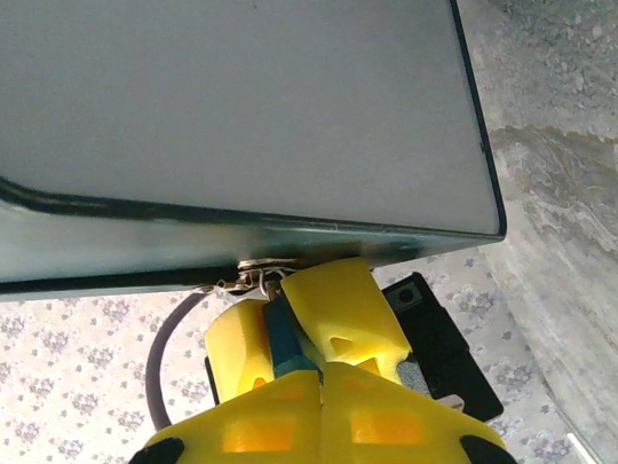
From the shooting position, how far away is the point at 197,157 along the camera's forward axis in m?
0.080

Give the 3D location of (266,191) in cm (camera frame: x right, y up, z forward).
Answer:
(-0.9, 0.8, 8.9)

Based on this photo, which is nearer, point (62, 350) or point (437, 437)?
point (437, 437)

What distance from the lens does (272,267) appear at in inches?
4.77

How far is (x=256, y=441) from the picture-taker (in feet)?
0.245

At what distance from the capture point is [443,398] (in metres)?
0.159

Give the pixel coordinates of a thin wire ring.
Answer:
[261, 280]

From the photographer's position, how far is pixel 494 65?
191 mm

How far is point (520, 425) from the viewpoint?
637mm

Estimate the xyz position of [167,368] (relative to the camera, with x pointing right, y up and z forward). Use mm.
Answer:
(-229, -221, 734)

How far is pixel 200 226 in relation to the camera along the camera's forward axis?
0.079 meters

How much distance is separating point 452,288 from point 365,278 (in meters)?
0.550

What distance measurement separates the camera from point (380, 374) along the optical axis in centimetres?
11.7

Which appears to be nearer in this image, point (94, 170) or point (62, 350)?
point (94, 170)

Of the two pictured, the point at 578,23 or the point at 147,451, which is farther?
the point at 578,23

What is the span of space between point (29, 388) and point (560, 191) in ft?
2.922

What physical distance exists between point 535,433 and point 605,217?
594 millimetres

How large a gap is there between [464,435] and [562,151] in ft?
0.468
